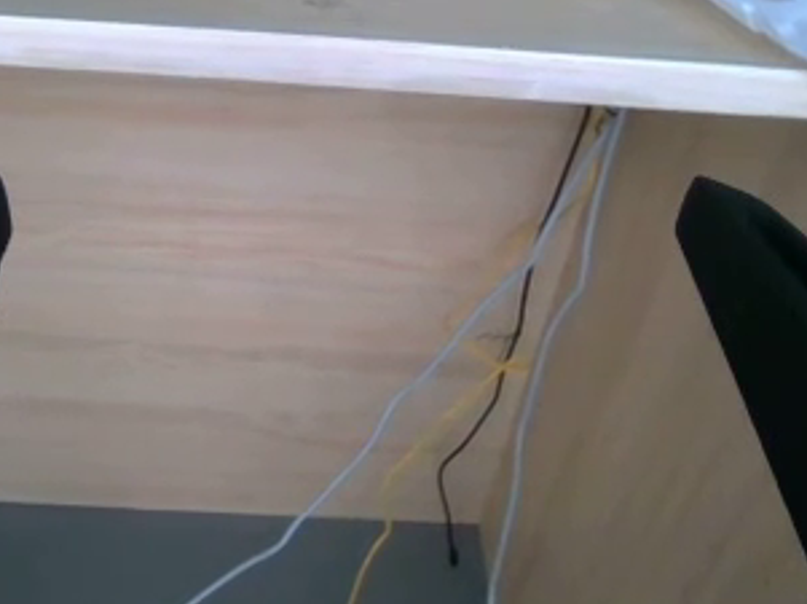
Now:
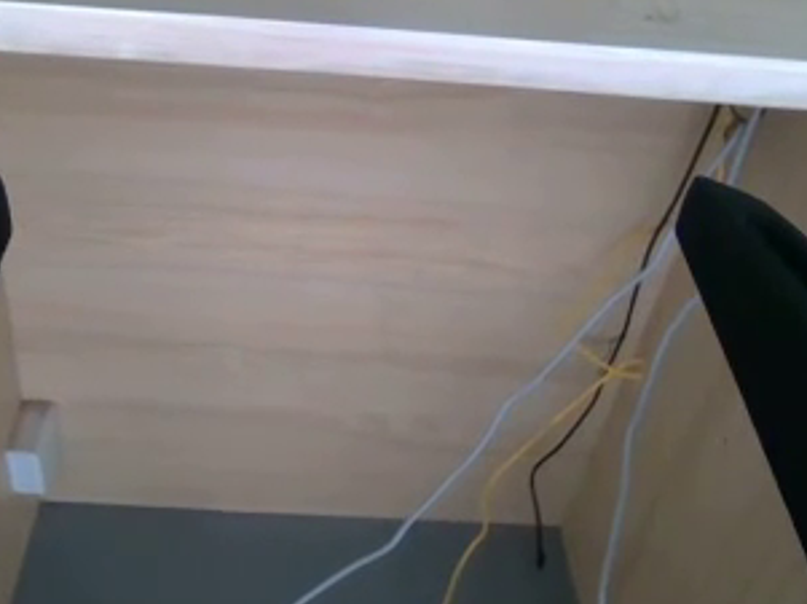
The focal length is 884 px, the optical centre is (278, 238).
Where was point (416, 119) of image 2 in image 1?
[289, 114]
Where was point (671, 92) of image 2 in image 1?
[322, 76]
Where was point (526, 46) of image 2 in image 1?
[166, 30]
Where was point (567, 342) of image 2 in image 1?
[463, 339]
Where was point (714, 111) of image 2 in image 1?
[588, 105]
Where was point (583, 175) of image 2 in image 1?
[462, 170]
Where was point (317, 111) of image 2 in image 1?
[189, 106]
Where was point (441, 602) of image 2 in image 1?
[348, 600]
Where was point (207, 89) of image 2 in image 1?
[78, 84]
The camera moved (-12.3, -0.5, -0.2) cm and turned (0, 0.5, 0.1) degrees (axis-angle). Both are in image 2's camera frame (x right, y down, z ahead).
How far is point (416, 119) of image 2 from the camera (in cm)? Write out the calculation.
Match in image 1: (289, 114)
Lens distortion: small
With the camera's turn undone = (289, 114) rotated by (0, -0.5, -0.1) degrees = (281, 114)
Parallax in x = 281 − 416 = -135 px
Pixels from centre = 281 − 278 = 3 px
Depth = (focal length × move right − pixels from centre × move ahead) ÷ parallax = (884 × (-12.3) − 3 × (-0.2)) ÷ (-135) = (-10873.2 − (-0.6)) ÷ (-135) = -10872.6 ÷ (-135) = 80.5 cm
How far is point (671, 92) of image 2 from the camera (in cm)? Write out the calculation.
Match in image 1: (322, 76)
Lens distortion: small
With the camera's turn undone = (322, 76) rotated by (0, -0.5, -0.1) degrees = (314, 76)
Parallax in x = 314 − 671 = -357 px
Pixels from centre = 314 − 278 = 36 px
Depth = (focal length × move right − pixels from centre × move ahead) ÷ parallax = (884 × (-12.3) − 36 × (-0.2)) ÷ (-357) = (-10873.2 − (-7.2)) ÷ (-357) = -10866 ÷ (-357) = 30.4 cm
